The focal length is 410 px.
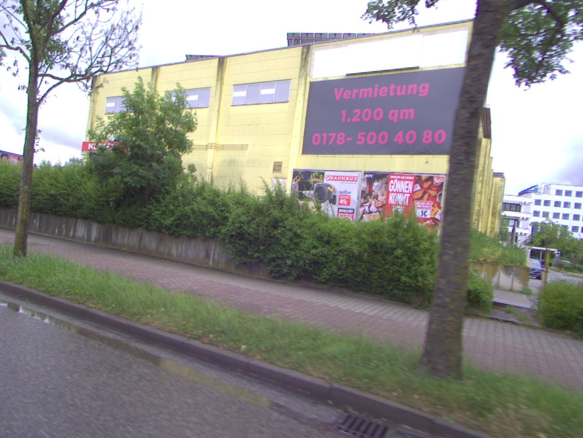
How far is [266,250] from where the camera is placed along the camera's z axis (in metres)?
12.0

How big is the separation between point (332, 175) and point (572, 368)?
1488cm

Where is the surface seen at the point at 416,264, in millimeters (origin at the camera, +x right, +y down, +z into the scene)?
(3093, 1092, 10425)

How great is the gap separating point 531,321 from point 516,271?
811cm

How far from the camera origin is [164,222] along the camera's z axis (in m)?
13.8

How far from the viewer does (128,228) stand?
14.8 metres

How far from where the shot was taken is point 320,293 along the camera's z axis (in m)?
10.3

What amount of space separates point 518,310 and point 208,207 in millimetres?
9165

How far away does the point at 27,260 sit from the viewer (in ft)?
26.1

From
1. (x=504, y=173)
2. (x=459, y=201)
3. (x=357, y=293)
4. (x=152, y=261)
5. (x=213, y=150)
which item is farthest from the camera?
(x=504, y=173)

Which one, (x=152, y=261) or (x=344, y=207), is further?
(x=344, y=207)

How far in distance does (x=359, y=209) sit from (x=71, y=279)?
14709mm

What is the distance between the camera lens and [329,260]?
11.3 meters

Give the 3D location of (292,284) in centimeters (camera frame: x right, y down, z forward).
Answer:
(3, 176, 1132)

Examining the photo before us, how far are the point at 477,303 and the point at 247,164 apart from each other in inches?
689

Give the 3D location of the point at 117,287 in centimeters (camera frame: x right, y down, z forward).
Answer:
(-299, 113, 675)

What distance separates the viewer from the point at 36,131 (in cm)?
846

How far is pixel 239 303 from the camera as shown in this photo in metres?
8.12

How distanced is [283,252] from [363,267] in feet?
7.46

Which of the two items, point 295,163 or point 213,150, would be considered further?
point 213,150

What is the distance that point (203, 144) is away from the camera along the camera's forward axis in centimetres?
2671

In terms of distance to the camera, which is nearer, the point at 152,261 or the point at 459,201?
the point at 459,201

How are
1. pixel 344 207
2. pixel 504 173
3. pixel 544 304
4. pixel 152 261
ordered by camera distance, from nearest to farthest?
pixel 544 304 < pixel 152 261 < pixel 344 207 < pixel 504 173
